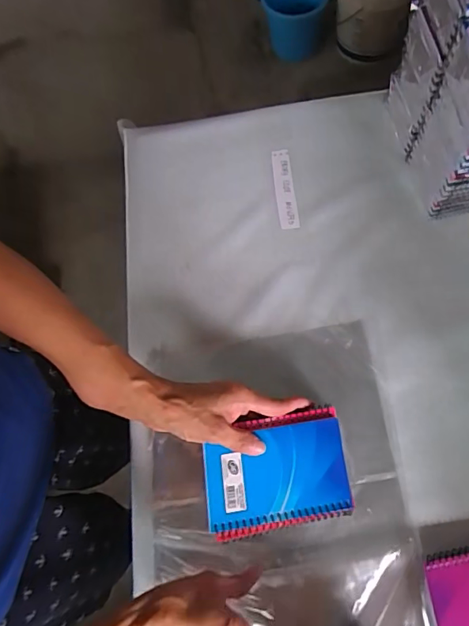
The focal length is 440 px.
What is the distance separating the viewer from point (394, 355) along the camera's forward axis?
499 mm

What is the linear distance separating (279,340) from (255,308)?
5.0 centimetres

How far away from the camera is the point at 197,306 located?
0.543 meters

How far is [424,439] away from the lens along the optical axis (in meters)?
0.472

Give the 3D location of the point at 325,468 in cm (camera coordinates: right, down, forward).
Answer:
(8.9, 14.4, 42.2)

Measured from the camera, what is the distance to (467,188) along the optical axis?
1.513 feet

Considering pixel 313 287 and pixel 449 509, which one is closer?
pixel 449 509

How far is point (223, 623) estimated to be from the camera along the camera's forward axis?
0.381m

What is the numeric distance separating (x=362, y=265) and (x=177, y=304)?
0.232m

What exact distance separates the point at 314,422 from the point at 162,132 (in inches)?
18.15

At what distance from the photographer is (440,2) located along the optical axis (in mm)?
403

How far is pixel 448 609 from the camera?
411 mm

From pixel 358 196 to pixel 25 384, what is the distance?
0.454 meters

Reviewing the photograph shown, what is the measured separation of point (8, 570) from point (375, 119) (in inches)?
26.13

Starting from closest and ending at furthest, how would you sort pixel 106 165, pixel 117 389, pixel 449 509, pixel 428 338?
pixel 117 389 < pixel 449 509 < pixel 428 338 < pixel 106 165

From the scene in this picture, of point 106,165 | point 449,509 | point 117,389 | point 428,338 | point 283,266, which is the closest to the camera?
point 117,389

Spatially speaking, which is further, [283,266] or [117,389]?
[283,266]

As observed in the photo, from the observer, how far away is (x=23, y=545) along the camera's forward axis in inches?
19.24

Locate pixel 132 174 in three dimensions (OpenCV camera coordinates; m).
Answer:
(-0.134, -0.192, 0.620)

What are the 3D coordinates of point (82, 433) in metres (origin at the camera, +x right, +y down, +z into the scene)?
(-0.191, 0.153, 0.629)

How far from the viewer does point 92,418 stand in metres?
0.643

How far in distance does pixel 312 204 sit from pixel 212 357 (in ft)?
0.776

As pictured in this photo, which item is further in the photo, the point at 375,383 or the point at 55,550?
the point at 55,550
